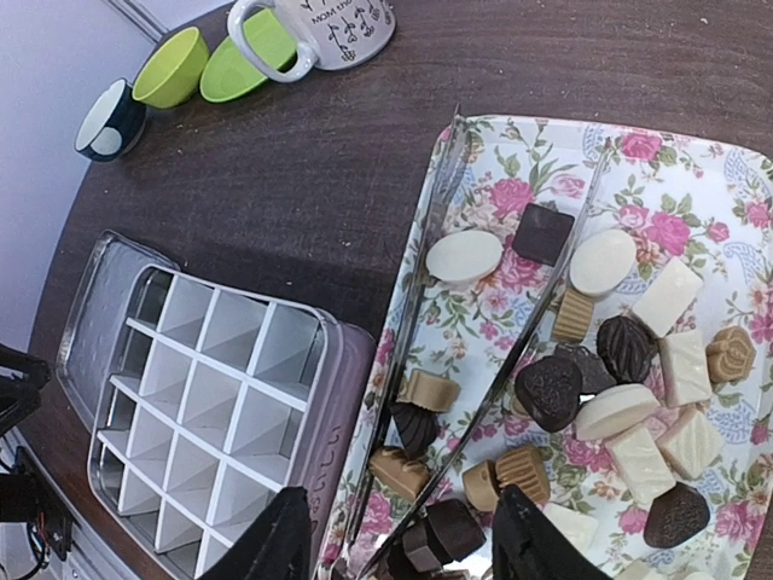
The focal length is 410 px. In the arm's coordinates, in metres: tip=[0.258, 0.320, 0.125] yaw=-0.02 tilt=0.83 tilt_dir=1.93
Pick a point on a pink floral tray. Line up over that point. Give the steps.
Pink floral tray: pixel (693, 199)
Spot straight below the gripper: (475, 469)
Error right in the image ≈ 0.134 m
Error up in the image ≈ 0.124 m
Image right, in the arm's axes = (cos(yaw), sin(yaw)) = (cos(-0.02), sin(-0.02)) = (1.000, -0.020)
Image up, in the arm's axes = (-sin(yaw), cos(yaw)) = (0.020, 1.000)
Move = error right · image right + error up · image up = 0.134 · (1.000, -0.020) + 0.124 · (0.020, 1.000) = (0.136, 0.121) m
New position = tip + move = (0.258, 0.320) + (0.136, 0.121) = (0.394, 0.441) m
Length of the move = √(0.136² + 0.121²) = 0.182 m
Lined up before moving (within 0.02 m)? 0.182 ≥ 0.02, so no
